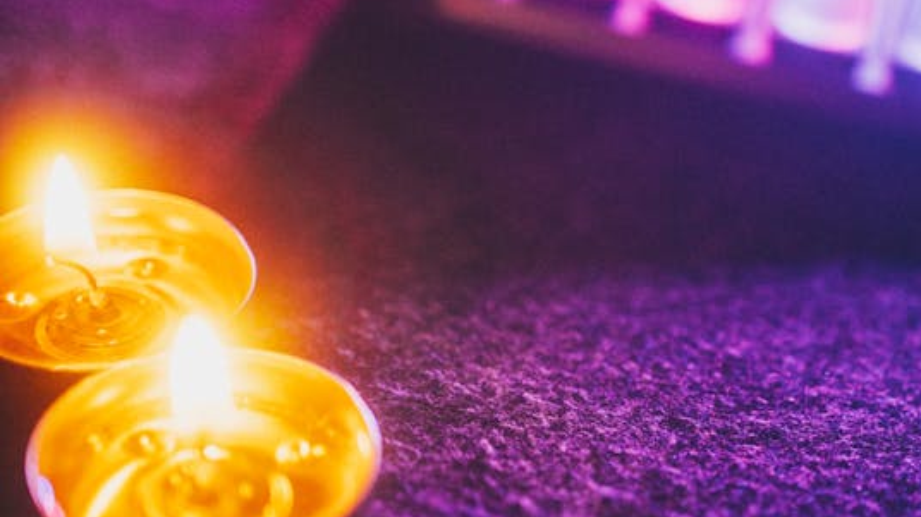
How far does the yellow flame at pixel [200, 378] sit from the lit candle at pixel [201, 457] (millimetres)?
Somewhere around 10 millimetres.
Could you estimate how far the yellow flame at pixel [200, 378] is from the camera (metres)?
Its depth is about 0.187 metres.
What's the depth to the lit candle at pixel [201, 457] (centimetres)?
19.1 centimetres, roughly.
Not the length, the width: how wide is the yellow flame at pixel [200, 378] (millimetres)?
6 millimetres or so.
